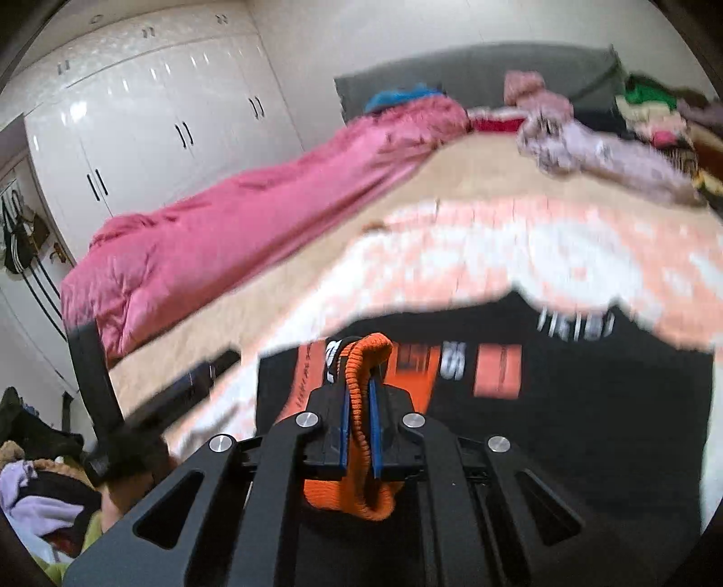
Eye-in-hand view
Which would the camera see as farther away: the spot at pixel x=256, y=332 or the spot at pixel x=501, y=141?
the spot at pixel x=501, y=141
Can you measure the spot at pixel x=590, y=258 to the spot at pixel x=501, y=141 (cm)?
97.9 cm
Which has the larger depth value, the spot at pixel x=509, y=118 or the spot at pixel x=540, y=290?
the spot at pixel x=509, y=118
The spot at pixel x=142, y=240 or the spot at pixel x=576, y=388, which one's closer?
the spot at pixel x=576, y=388
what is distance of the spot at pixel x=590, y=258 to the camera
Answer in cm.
29.1 cm
